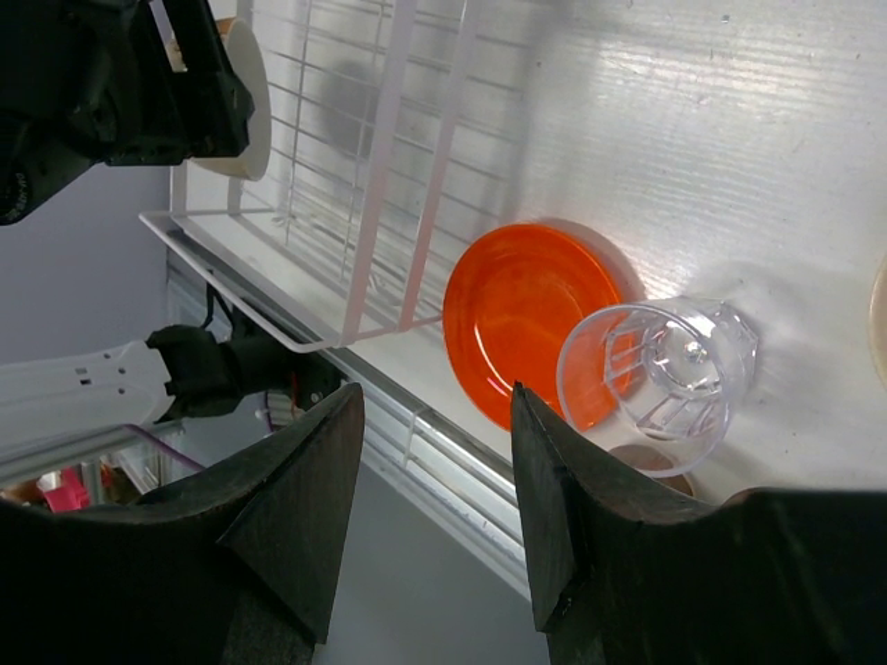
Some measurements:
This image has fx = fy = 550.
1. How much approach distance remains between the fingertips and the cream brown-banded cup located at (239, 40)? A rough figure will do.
302 millimetres.
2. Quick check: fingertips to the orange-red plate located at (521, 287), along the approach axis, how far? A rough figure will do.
Looks like 187 millimetres.
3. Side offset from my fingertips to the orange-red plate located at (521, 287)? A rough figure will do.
It's 51 millimetres right.
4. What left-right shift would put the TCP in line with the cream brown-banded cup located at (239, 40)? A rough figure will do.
Probably 143 millimetres left.
